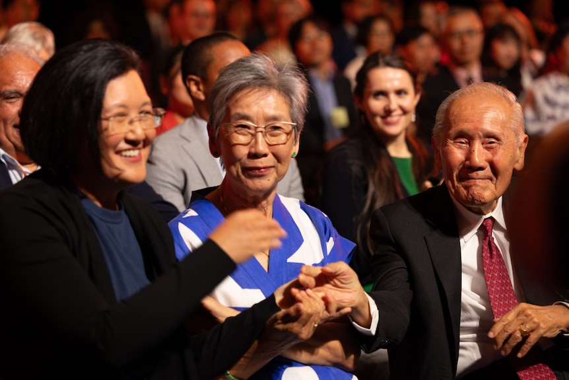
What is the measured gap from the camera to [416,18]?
16937mm

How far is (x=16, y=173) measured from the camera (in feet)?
17.5

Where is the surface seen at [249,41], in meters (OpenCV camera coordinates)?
(-0.35, -1.51, 15.05)

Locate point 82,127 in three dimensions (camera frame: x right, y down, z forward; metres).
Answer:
(-0.45, -0.14, 3.31)

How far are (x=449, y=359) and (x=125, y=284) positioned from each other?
4.81 ft

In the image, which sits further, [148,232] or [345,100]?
[345,100]

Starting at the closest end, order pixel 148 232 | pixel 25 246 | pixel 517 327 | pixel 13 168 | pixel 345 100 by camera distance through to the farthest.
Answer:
pixel 25 246
pixel 148 232
pixel 517 327
pixel 13 168
pixel 345 100

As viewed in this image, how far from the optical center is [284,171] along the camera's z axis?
15.5 ft

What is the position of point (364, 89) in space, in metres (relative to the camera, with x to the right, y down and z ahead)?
(0.43, -0.54, 7.91)

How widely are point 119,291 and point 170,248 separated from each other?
375 mm

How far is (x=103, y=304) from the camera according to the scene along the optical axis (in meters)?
3.15

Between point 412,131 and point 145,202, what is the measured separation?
4.55 metres

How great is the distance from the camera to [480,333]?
487 cm

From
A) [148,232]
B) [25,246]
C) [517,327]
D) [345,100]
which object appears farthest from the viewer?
[345,100]

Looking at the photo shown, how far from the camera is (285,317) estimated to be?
157 inches

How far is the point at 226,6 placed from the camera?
15914 mm

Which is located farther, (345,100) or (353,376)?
(345,100)

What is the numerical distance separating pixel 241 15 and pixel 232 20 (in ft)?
0.36

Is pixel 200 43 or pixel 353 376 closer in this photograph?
pixel 353 376

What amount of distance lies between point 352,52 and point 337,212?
9024 mm

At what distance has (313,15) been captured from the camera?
12.7 m

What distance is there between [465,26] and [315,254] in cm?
826

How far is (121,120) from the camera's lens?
3.42 m
